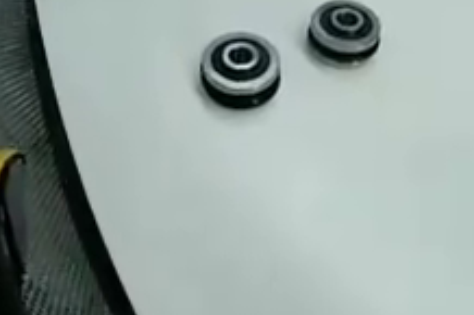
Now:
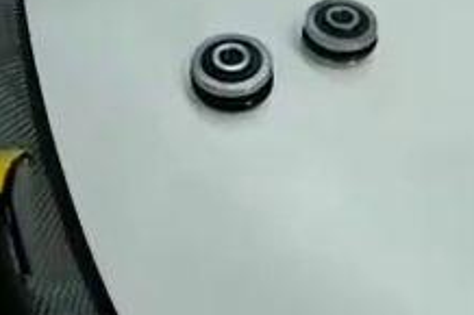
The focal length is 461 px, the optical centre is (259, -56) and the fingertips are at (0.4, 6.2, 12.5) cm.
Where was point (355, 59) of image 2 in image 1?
[359, 60]
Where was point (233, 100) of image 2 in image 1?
[241, 98]
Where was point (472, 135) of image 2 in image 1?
[472, 138]
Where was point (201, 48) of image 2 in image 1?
[210, 47]
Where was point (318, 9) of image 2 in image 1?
[323, 11]
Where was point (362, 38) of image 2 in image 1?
[365, 39]
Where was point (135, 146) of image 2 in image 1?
[146, 141]
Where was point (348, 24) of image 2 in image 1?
[353, 27]
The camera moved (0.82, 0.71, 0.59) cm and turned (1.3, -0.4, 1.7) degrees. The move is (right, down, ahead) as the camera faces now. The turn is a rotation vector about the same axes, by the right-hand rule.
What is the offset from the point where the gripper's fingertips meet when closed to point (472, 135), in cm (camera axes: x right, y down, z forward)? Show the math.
In image 1: (472, 138)
Lens distortion: too large to triangulate
Depth ≈ 20.8 cm
Right of the camera ≈ 11.2 cm
Down from the camera ≈ 10.0 cm
From the fingertips = (right, down, depth) - fingertips = (11.2, 10.0, 20.8) - (0.4, 6.2, 12.5) = (10.8, 3.8, 8.3) cm
Between the fingers? no
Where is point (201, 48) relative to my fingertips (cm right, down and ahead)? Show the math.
In image 1: (210, 47)
Lens distortion: too large to triangulate
Depth ≈ 23.9 cm
Right of the camera = (x - centre x) × depth / focal length = (201 - 259) × 23.9 / 461 = -3.0 cm
Down from the camera = (y - centre y) × depth / focal length = (48 - (-56)) × 23.9 / 461 = 5.4 cm
From the fingertips = (right, down, depth) - fingertips = (-3.0, 5.4, 23.9) - (0.4, 6.2, 12.5) = (-3.4, -0.8, 11.4) cm
Between the fingers? no
